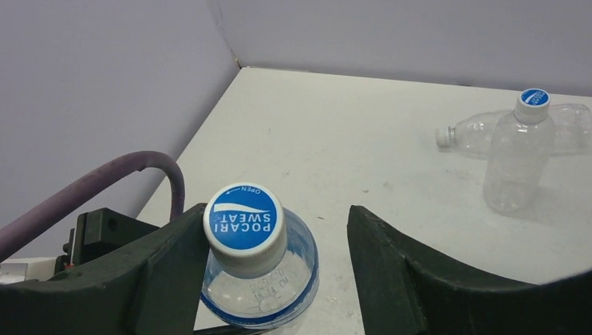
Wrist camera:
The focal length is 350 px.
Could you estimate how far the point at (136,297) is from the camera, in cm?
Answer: Around 7.4 centimetres
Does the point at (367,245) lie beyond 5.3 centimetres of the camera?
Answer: Yes
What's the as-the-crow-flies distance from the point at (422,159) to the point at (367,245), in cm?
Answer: Around 54.3 centimetres
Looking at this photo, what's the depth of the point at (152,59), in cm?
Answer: Around 70.8 centimetres
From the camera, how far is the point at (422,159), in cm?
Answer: Around 61.9 centimetres
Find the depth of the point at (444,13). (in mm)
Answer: Around 592 millimetres
